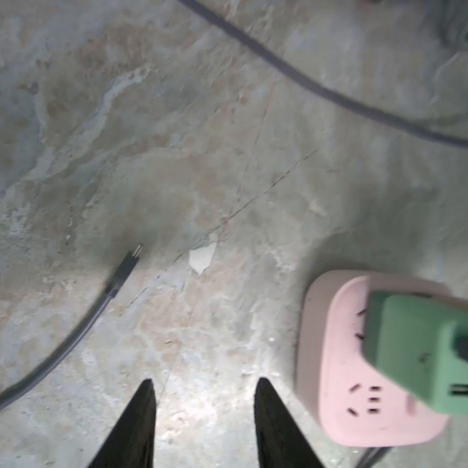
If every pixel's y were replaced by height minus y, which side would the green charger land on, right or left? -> Right
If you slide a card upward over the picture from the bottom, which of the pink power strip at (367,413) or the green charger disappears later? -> The green charger
